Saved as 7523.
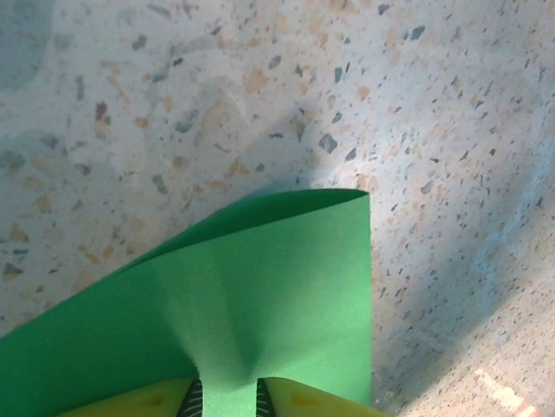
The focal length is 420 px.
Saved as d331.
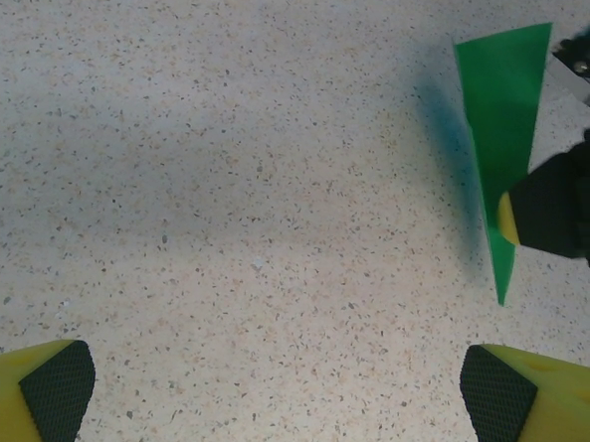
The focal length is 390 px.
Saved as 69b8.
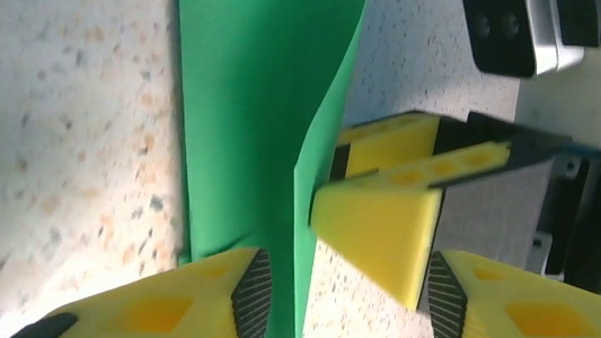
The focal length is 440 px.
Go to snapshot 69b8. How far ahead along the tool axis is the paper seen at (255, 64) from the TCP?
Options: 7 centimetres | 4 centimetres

7 centimetres

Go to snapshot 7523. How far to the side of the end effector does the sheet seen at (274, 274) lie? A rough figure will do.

right by 1 centimetre

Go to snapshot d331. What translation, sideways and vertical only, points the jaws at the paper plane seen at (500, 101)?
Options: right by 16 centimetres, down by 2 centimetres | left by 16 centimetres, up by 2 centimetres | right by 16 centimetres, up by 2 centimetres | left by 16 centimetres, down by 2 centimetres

right by 16 centimetres, up by 2 centimetres

